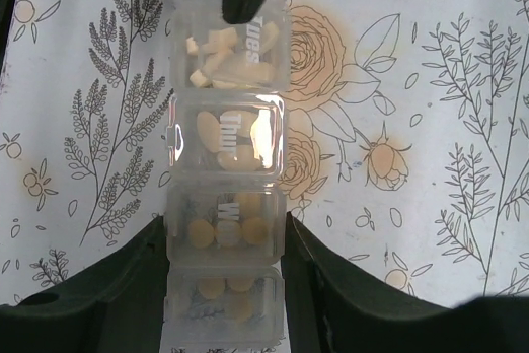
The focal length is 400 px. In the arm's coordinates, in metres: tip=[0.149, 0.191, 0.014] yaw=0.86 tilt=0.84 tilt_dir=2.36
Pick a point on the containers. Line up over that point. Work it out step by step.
Containers: pixel (225, 144)
Spot straight below the gripper: (226, 226)
Gap right in the picture ≈ -0.001 m
Gap up in the picture ≈ 0.030 m
Picture right, in the arm's axes = (cos(yaw), sin(yaw)) = (cos(0.86), sin(0.86)) = (0.652, 0.758)
Picture up, in the arm's axes = (-sin(yaw), cos(yaw)) = (-0.758, 0.652)
Move = gap right × picture right + gap up × picture up = -0.001 × (0.652, 0.758) + 0.030 × (-0.758, 0.652) = (-0.023, 0.019) m
New position = tip + move = (0.149, 0.191) + (-0.023, 0.019) = (0.126, 0.210) m
Length of the move = √((-0.023)² + 0.019²) = 0.030 m
Already lined up (within 0.02 m)? 0.030 ≥ 0.02, so no
